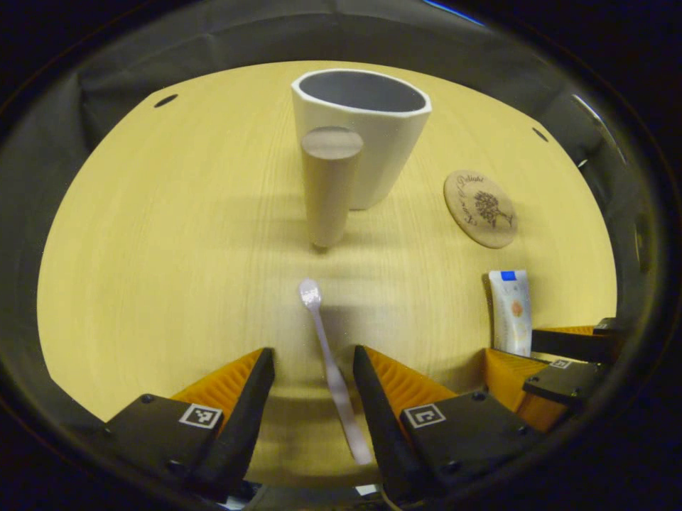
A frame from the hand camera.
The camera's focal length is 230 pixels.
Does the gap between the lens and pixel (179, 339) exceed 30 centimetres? Nope.
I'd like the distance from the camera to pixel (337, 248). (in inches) Approximately 7.1 inches.
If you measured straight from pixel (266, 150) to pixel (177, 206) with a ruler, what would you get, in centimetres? Approximately 11.6 centimetres.
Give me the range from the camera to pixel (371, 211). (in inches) Approximately 7.7 inches.
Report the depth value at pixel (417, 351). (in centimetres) Approximately 15.9 centimetres.
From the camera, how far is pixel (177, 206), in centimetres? Approximately 18.0 centimetres.
